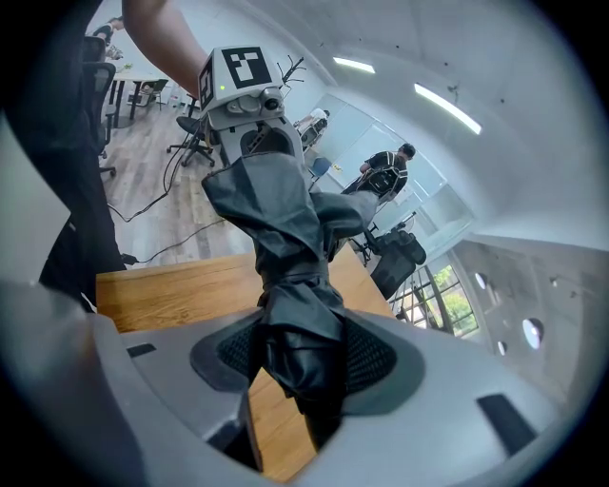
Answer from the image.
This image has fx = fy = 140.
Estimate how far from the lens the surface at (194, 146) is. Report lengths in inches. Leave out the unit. 54
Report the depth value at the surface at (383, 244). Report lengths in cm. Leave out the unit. 258
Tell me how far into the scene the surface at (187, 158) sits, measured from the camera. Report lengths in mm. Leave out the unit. 1334
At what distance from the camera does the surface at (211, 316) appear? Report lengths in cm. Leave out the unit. 24
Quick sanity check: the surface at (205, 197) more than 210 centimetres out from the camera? nope
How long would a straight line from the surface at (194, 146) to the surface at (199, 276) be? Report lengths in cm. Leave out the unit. 210
